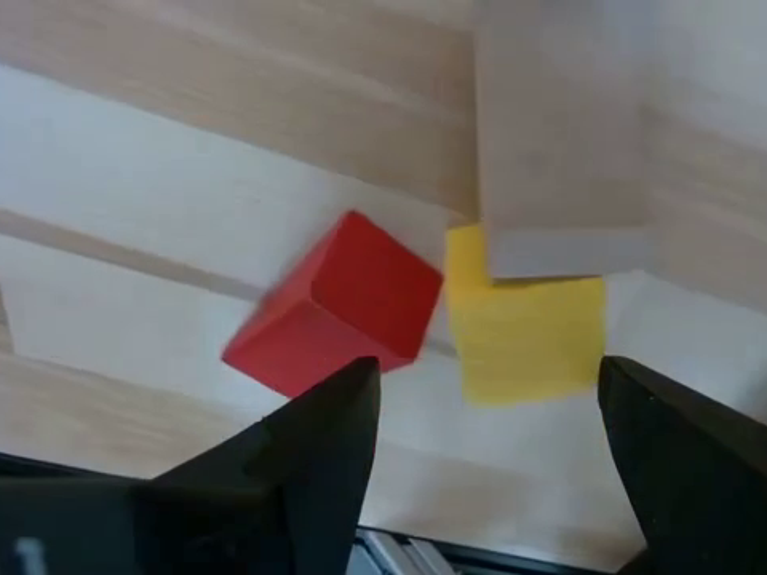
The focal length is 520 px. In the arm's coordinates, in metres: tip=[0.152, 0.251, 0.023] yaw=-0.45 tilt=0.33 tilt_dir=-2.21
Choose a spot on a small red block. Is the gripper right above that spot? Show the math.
Small red block: at (339, 304)
Spot straight below the gripper: (495, 378)
Gap right in the picture ≈ -0.033 m
Gap up in the picture ≈ 0.012 m
Picture right, in the arm's axes = (cos(yaw), sin(yaw)) = (cos(-0.45), sin(-0.45)) = (0.900, -0.435)
Picture up, in the arm's axes = (-sin(yaw), cos(yaw)) = (0.435, 0.900)
Move = gap right · picture right + gap up · picture up = -0.033 · (0.900, -0.435) + 0.012 · (0.435, 0.900) = (-0.024, 0.025) m
New position = tip + move = (0.152, 0.251) + (-0.024, 0.025) = (0.128, 0.276) m
Distance to move = √((-0.024)² + 0.025²) = 0.035 m
Lined up (within 0.02 m)? 0.035 ≥ 0.02, so no
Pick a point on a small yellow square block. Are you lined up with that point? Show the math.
Small yellow square block: at (528, 329)
Spot straight below the gripper: (495, 378)
Gap right in the picture ≈ 0.006 m
Gap up in the picture ≈ 0.012 m
Picture right, in the arm's axes = (cos(yaw), sin(yaw)) = (cos(-0.45), sin(-0.45)) = (0.900, -0.435)
Picture up, in the arm's axes = (-sin(yaw), cos(yaw)) = (0.435, 0.900)
Move = gap right · picture right + gap up · picture up = 0.006 · (0.900, -0.435) + 0.012 · (0.435, 0.900) = (0.011, 0.008) m
New position = tip + move = (0.152, 0.251) + (0.011, 0.008) = (0.163, 0.259) m
Distance to move = √(0.011² + 0.008²) = 0.014 m
Lined up (within 0.02 m)? 0.014 < 0.02, so yes
